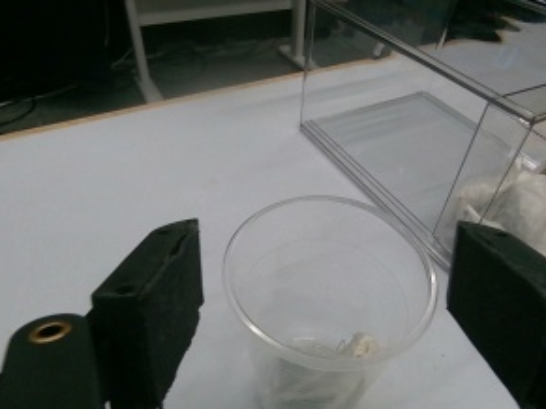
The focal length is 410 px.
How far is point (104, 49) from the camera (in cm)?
155.3
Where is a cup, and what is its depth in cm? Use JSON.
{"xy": [329, 276], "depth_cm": 17.9}
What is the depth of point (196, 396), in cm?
19.4
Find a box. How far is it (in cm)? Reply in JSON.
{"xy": [462, 90], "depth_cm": 20.2}
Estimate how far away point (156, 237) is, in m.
0.089
